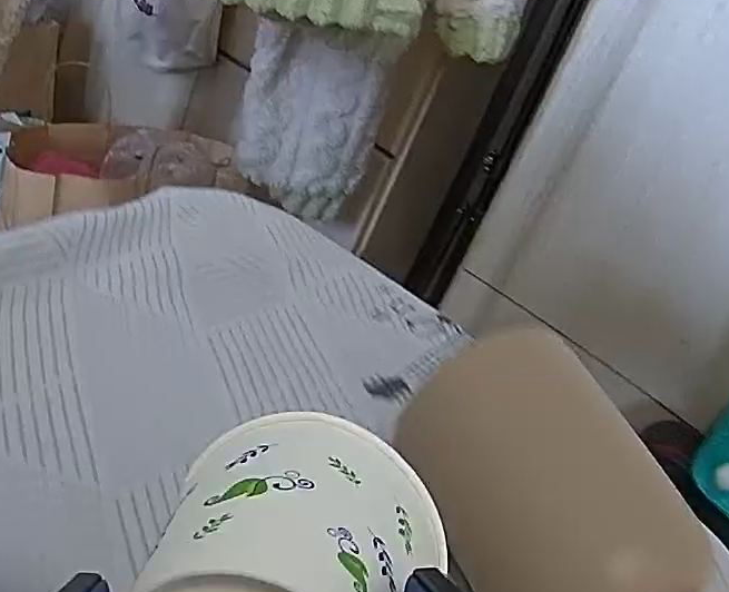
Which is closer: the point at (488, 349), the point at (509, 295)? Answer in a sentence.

Pretty sure it's the point at (488, 349).

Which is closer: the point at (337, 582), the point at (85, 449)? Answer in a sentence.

Pretty sure it's the point at (337, 582).

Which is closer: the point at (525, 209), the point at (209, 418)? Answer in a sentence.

Pretty sure it's the point at (209, 418).

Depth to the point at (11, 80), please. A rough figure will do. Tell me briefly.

Depth: 1247 mm.

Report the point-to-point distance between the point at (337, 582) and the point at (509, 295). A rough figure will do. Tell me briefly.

Best guess: 857 mm.

